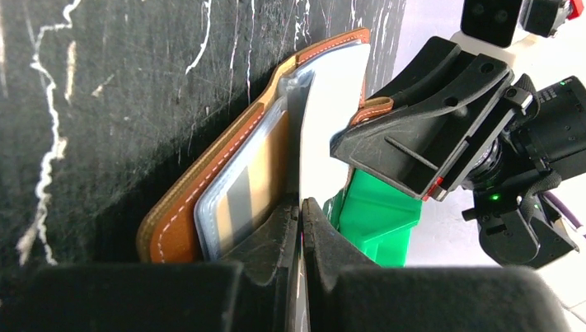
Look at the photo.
- depth of the surface at [115, 100] (metres): 0.068
- depth of the surface at [444, 139] (metres): 0.223
- depth of the surface at [70, 82] (metres): 0.058
- depth of the surface at [495, 246] (metres): 0.299
- depth of the surface at [417, 82] (metres): 0.225
- depth of the surface at [35, 288] (metres): 0.033
- camera range to the surface at [554, 255] (metres): 0.294
